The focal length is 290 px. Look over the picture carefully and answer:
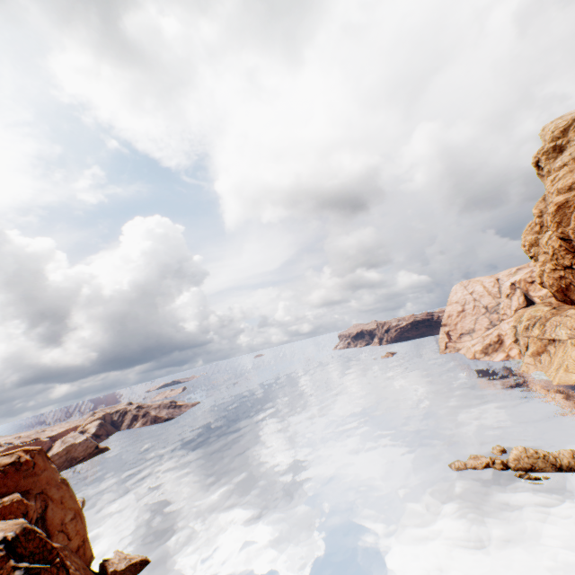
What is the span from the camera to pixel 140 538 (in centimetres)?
4691

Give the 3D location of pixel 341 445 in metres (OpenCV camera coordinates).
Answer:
(11.65, 33.80, 61.62)

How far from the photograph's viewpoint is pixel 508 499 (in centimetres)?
3544

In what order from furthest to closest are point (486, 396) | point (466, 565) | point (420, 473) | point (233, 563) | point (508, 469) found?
point (486, 396), point (420, 473), point (508, 469), point (233, 563), point (466, 565)

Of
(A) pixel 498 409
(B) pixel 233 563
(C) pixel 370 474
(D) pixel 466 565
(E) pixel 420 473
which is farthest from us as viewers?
(A) pixel 498 409

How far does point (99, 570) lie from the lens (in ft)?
127

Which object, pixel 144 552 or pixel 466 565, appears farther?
pixel 144 552

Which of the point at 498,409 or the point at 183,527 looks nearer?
the point at 183,527

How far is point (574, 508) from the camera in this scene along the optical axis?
31.7 metres

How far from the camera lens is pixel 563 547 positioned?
2777cm

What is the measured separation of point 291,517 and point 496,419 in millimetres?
42845

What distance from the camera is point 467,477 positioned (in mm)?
41219

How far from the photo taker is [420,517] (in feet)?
118

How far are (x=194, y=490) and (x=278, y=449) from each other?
19.4 m

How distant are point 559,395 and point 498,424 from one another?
17283 millimetres

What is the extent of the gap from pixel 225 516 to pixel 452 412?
5037cm

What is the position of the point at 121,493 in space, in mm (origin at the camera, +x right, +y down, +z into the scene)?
(-37981, 47245, 65875)

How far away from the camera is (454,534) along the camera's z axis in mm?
32469

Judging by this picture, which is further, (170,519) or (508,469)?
(170,519)

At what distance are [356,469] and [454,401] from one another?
1345 inches

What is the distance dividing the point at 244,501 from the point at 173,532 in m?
11.7

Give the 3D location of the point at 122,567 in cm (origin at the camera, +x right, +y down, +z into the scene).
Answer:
(-2190, 3717, 3819)

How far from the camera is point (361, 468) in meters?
50.7
